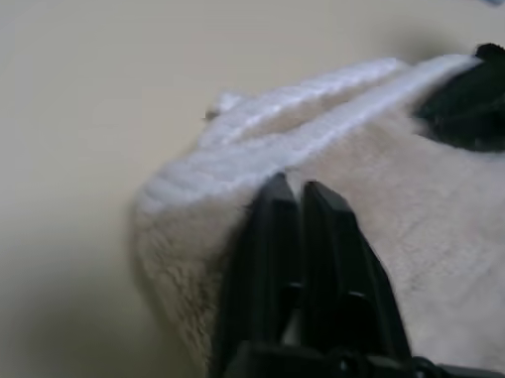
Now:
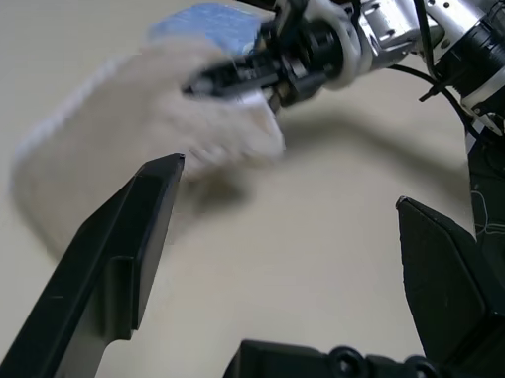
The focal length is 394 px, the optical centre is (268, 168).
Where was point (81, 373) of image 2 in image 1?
on the gripper
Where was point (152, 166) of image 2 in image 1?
on the gripper
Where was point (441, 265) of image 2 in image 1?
on the gripper
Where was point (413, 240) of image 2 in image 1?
on the gripper
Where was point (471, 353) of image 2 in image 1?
on the gripper
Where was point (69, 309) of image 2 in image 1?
on the gripper
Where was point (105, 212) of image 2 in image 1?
on the gripper
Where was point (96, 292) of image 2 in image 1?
on the gripper
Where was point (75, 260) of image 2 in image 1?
on the gripper
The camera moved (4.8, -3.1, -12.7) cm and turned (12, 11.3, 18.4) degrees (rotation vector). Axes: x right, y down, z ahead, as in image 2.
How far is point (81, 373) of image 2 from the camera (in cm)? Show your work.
In image 1: it moves with the camera, so can't triangulate
Estimated depth ≈ 6.9 cm
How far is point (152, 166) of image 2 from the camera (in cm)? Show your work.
In image 1: it moves with the camera, so can't triangulate
Estimated depth ≈ 10.9 cm
